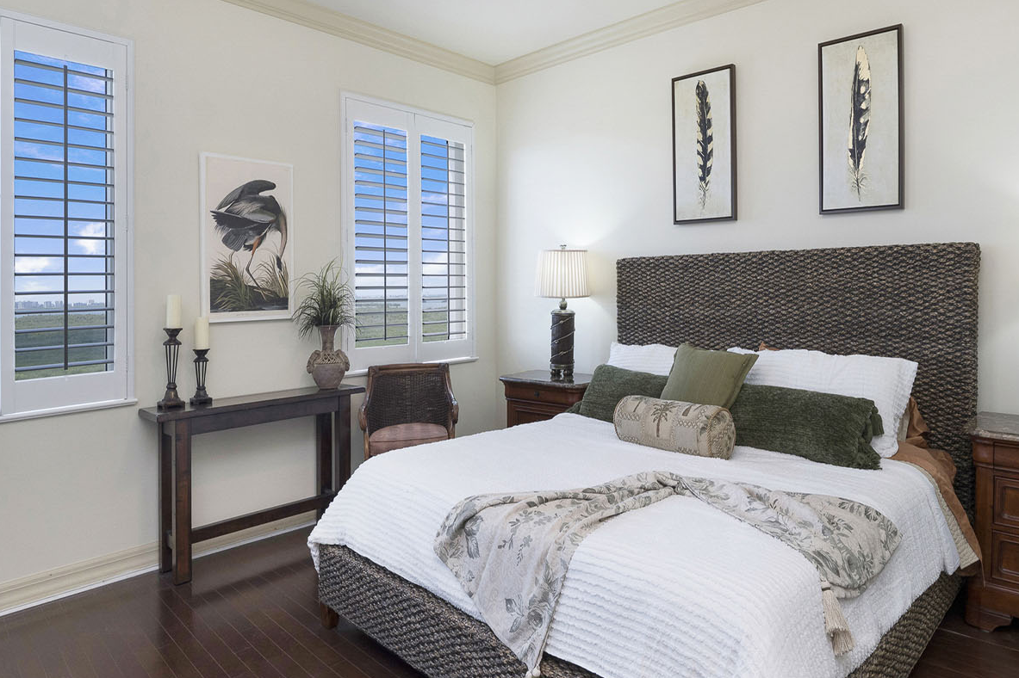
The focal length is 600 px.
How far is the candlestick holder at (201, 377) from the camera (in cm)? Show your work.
Opposite edges: (202, 349), (201, 405)
True size ≈ 29.9 cm
Apparent size = √((202 - 201)² + (405 - 349)²) = 56 px
Depth = focal length · true size / apparent size = 600 · 29.9 / 56 = 320.4 cm
